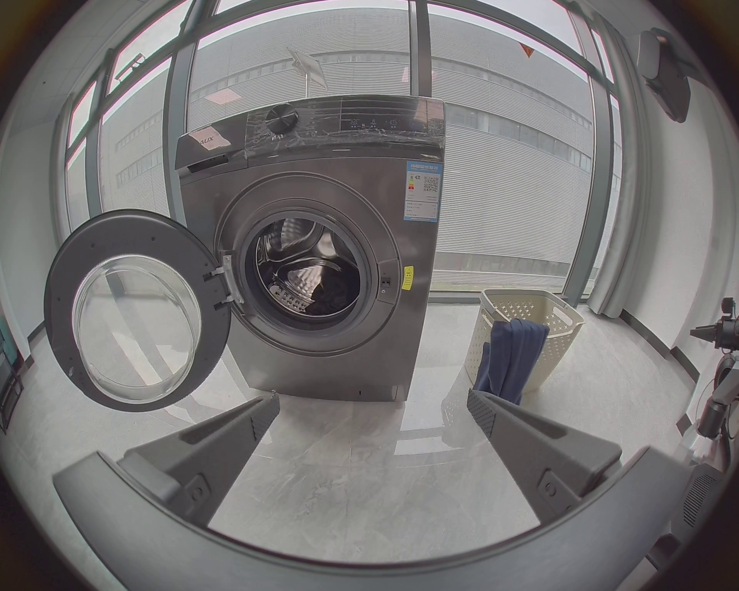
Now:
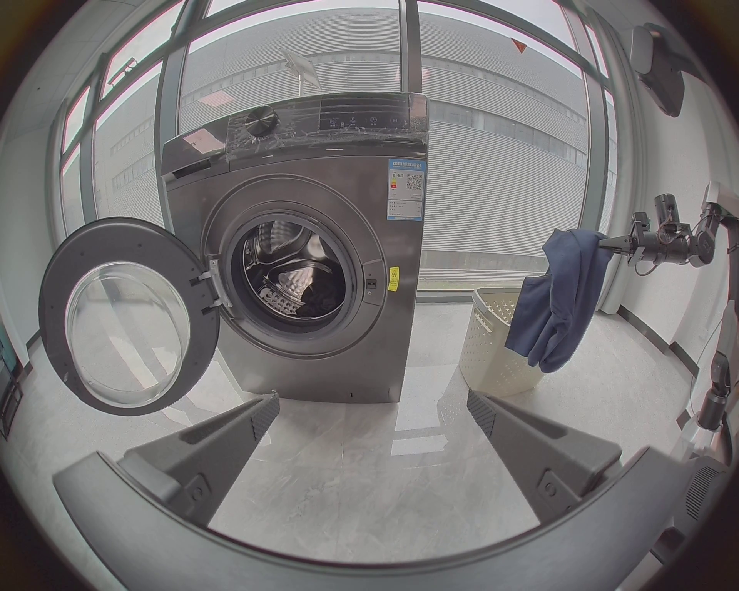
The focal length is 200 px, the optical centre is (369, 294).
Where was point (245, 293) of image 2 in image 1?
[257, 289]
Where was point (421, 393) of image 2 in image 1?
[427, 392]
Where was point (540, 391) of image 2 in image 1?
[543, 392]
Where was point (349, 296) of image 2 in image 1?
[363, 294]
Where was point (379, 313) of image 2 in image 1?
[391, 311]
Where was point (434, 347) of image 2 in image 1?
[439, 347]
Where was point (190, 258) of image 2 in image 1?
[204, 253]
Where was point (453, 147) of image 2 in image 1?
[460, 150]
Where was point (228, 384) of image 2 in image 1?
[231, 381]
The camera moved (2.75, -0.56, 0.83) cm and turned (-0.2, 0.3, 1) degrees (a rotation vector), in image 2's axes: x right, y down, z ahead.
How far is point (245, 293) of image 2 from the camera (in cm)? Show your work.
Same point in image 1: (257, 289)
Lens distortion: too large to triangulate
Depth ≈ 48.1 cm
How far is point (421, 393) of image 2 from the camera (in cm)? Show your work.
Same point in image 1: (427, 392)
Lens distortion: too large to triangulate
Depth ≈ 68.7 cm
